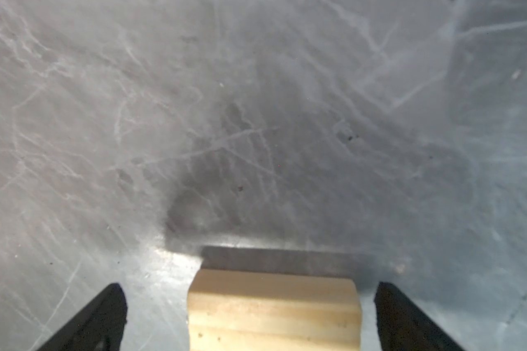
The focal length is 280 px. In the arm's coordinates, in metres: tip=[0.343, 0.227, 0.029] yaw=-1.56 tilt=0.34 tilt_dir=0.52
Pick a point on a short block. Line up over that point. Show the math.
Short block: pixel (274, 325)
Where the gripper would land: (246, 298)
Gap right in the image ≈ 0.010 m
Gap up in the image ≈ -0.007 m
Image right, in the arm's axes = (cos(yaw), sin(yaw)) = (cos(-1.56), sin(-1.56)) = (0.011, -1.000)
Image up, in the arm's axes = (-sin(yaw), cos(yaw)) = (1.000, 0.011)
Move = gap right · image right + gap up · image up = 0.010 · (0.011, -1.000) + (-0.007) · (1.000, 0.011) = (-0.007, -0.010) m
Goal = tip + move = (0.343, 0.227) + (-0.007, -0.010) = (0.336, 0.217) m
Distance to move = √((-0.007)² + (-0.010)²) = 0.012 m
Lined up already (within 0.02 m)? 0.012 < 0.02, so yes
